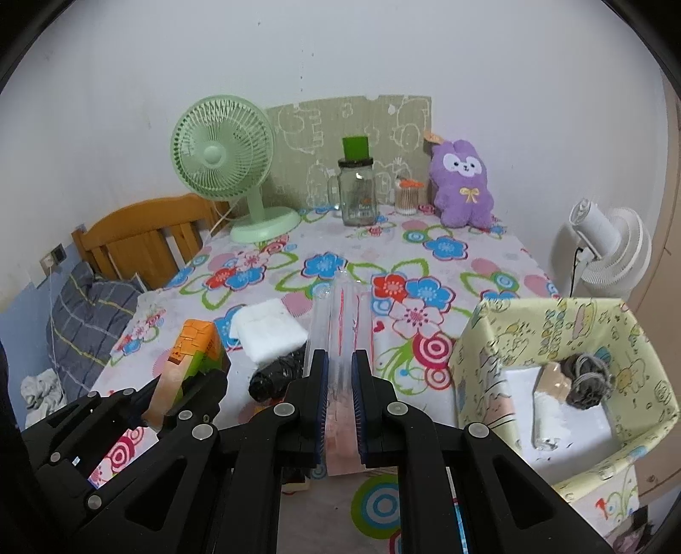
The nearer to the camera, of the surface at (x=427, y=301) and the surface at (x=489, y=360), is the surface at (x=489, y=360).
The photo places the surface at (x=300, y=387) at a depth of 9.5 cm.
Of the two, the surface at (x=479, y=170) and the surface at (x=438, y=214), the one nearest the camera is the surface at (x=479, y=170).
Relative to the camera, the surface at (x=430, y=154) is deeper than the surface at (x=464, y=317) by 24.8 cm.
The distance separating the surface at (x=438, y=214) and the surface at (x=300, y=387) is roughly 57.7 cm.
